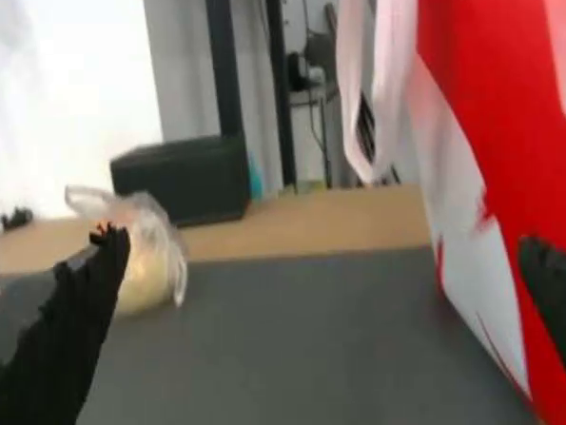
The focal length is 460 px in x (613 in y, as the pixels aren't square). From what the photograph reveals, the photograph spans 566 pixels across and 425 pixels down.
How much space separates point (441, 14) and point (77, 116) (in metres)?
0.84

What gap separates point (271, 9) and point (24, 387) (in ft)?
4.61

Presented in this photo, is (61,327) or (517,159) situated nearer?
(61,327)

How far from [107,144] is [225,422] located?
27.94 inches

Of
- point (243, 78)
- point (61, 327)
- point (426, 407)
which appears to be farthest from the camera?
point (243, 78)

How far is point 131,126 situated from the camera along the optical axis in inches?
35.26

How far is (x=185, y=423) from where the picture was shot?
1.023 ft

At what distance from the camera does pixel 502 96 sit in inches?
8.27

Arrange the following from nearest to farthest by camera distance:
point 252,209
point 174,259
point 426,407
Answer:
point 426,407, point 174,259, point 252,209

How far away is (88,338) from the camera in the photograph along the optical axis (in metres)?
0.10

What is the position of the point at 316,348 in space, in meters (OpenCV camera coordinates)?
(0.027, 0.082, 0.369)

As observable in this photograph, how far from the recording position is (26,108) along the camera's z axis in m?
0.93

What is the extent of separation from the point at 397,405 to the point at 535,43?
0.18 meters

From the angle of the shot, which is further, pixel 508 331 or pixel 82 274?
pixel 508 331

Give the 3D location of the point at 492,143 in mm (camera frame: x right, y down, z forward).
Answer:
(102, -25, 224)

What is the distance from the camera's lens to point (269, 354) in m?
0.37

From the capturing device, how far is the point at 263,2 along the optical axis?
1.44 m

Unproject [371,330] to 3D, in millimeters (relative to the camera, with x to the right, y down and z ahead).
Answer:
(74, 73, 379)

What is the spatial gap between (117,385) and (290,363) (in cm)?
14.1

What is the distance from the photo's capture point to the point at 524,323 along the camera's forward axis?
0.23 metres

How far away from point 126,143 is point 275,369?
65.9cm

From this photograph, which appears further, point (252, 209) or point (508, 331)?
point (252, 209)

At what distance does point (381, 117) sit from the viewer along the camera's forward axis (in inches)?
9.60
